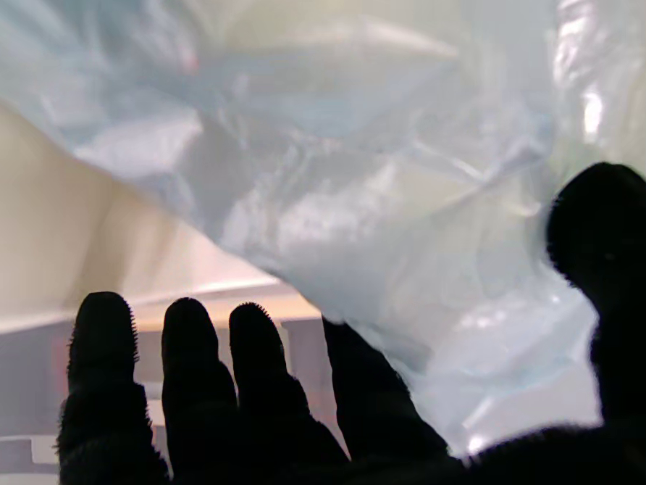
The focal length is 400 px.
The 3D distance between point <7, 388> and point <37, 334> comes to 8.5 cm.
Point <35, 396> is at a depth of 46.1 cm.
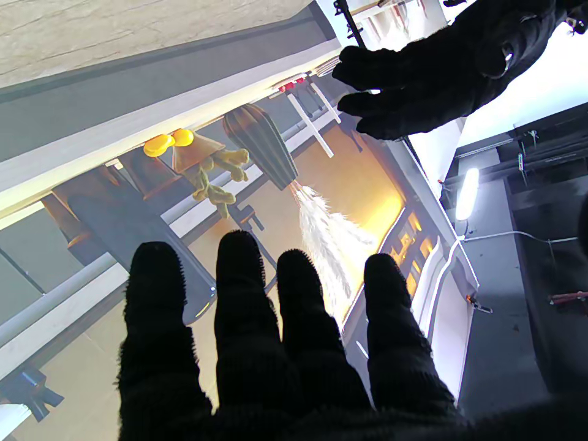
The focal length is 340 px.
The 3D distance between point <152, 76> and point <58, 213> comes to 28.5 cm.
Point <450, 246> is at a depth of 124.8 cm.
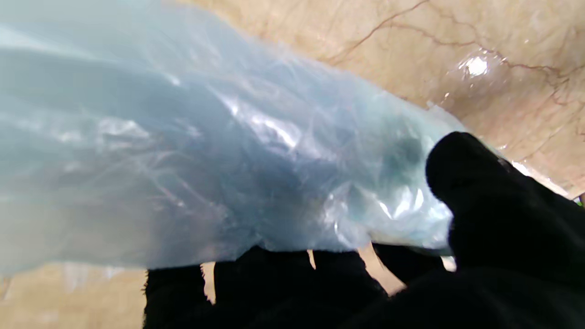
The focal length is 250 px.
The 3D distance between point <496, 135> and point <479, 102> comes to 7.6 cm.
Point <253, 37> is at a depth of 11.7 cm.
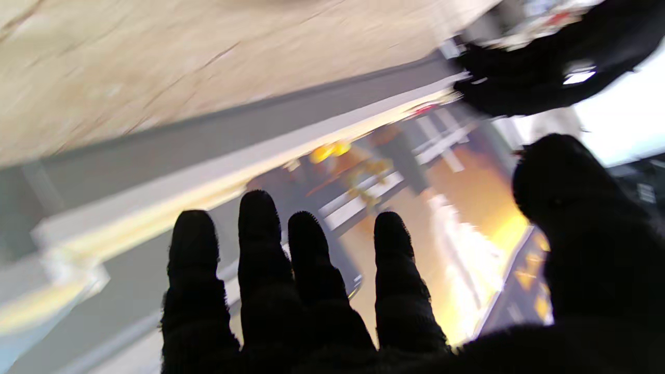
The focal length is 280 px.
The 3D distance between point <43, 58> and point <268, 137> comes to 31.9 cm.
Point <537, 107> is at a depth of 25.0 cm.
